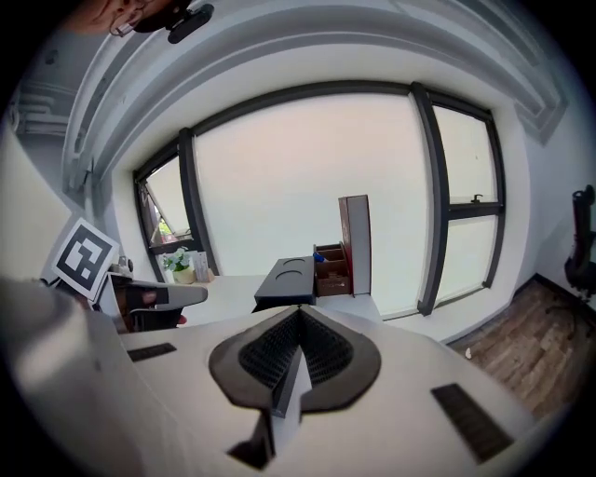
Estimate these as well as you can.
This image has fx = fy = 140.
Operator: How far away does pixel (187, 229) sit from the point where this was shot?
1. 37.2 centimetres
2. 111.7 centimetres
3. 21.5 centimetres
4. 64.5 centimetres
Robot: 2
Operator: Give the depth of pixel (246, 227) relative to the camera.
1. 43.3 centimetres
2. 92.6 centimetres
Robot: 2
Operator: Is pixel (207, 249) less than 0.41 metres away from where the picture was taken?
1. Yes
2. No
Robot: 2
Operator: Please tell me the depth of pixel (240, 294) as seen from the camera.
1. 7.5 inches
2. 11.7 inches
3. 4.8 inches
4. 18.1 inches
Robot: 4
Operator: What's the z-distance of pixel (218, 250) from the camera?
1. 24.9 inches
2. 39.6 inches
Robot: 2
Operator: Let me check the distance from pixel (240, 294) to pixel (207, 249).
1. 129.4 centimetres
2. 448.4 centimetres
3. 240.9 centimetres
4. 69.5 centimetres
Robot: 4
